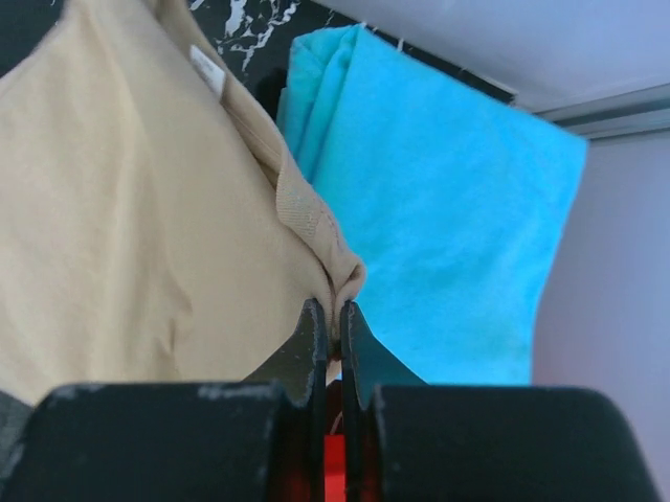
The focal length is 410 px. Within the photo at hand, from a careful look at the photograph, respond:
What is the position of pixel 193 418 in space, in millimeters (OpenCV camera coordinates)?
(-12, 13, 32)

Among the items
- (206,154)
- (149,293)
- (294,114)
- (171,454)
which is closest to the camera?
(171,454)

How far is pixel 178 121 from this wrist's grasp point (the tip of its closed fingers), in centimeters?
10.8

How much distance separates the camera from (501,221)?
0.30m

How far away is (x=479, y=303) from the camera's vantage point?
0.30m

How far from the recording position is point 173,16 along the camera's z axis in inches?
7.93

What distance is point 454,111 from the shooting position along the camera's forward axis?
0.28m

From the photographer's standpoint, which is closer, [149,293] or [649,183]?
[149,293]

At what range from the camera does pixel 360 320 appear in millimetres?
122

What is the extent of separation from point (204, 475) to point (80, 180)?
0.706ft

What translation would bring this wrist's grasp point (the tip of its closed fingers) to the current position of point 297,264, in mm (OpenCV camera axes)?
(-14, -16, 6)

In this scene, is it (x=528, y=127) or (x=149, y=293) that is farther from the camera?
(x=528, y=127)

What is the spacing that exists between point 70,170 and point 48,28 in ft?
0.31

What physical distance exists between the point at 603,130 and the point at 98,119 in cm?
36.8

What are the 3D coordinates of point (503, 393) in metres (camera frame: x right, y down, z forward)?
(0.013, 0.011, 0.034)

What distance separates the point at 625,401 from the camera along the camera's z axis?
1.049 feet

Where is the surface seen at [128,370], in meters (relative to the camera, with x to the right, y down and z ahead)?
(-0.112, 0.061, 0.215)

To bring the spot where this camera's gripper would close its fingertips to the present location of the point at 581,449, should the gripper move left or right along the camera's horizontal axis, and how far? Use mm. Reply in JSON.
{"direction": "right", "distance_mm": 20}

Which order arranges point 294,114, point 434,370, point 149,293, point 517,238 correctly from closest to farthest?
point 149,293 < point 294,114 < point 434,370 < point 517,238

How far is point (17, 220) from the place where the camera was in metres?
0.20

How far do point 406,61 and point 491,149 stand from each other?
0.285 ft

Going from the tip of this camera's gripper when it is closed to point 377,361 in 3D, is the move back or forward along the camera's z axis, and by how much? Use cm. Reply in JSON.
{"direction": "back", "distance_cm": 6.0}

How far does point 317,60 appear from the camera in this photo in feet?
0.79

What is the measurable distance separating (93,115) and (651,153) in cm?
39.2

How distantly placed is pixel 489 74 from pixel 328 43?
0.559ft

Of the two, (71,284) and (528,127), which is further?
(528,127)

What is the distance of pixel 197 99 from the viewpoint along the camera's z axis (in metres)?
0.18
